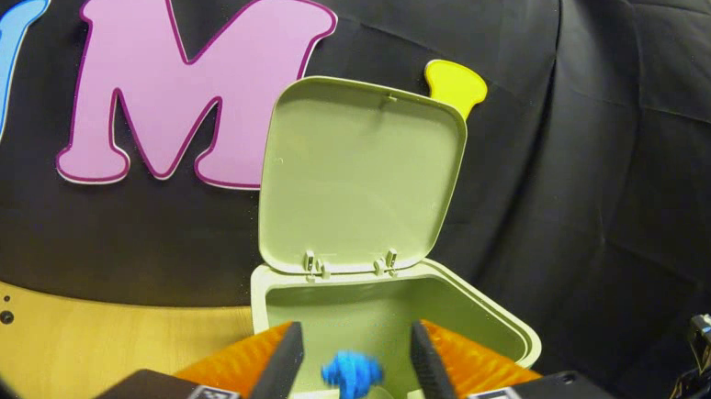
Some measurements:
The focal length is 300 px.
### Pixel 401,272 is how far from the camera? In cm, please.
The camera is 30.7 cm from pixel 401,272.

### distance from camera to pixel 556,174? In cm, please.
57.5 cm or so.

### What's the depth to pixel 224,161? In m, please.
Pixel 224,161 sits about 0.356 m away.

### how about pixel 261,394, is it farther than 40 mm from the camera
Yep

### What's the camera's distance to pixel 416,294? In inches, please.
Pixel 416,294 sits about 13.1 in away.

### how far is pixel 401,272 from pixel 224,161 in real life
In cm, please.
The distance is about 27.0 cm.

